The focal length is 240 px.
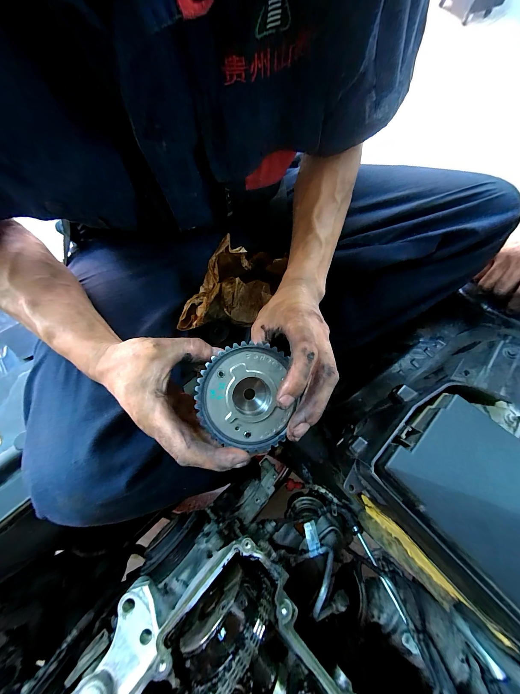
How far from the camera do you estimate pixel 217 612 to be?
23.2 centimetres

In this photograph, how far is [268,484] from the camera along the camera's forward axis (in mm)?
550

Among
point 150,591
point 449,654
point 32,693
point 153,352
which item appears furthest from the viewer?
point 449,654

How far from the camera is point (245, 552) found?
27.9 cm

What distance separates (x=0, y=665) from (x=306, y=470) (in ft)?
2.28

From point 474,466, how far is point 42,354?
47.6cm

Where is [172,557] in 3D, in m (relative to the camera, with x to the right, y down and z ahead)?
(-0.171, 0.411, 0.467)

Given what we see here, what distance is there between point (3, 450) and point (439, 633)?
0.81 meters

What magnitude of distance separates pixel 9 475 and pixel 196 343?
0.32 m

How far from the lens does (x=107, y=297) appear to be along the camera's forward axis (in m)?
0.31

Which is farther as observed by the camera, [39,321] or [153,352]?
[39,321]

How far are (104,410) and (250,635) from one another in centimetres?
24.9

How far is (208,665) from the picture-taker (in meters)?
0.23

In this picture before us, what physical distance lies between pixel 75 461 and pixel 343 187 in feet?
1.38

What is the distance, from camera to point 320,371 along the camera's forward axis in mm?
188

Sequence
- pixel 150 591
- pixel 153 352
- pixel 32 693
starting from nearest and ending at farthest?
pixel 153 352
pixel 150 591
pixel 32 693

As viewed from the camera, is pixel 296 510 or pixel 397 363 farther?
pixel 296 510

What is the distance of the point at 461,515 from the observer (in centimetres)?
22.0

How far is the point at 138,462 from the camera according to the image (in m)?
0.25

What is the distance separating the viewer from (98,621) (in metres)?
0.48

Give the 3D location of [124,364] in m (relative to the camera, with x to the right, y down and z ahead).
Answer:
(-0.119, 0.015, 0.210)

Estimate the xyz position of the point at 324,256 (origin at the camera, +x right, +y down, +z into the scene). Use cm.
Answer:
(7.8, -10.8, 28.8)

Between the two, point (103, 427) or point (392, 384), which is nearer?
point (103, 427)
